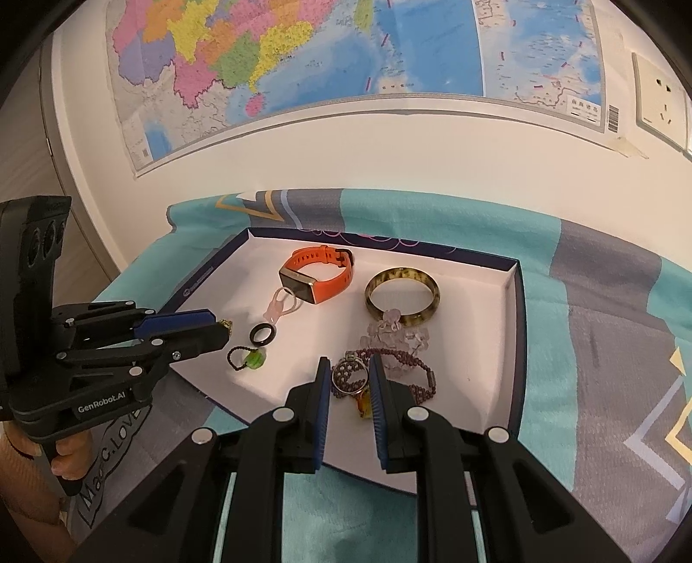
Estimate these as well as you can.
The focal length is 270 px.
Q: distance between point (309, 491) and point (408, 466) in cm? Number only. 9.2
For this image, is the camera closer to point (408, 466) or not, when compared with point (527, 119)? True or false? True.
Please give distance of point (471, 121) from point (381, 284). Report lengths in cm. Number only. 18.9
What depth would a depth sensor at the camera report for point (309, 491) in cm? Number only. 12.3
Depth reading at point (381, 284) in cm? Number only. 23.3
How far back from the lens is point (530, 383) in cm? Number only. 14.4
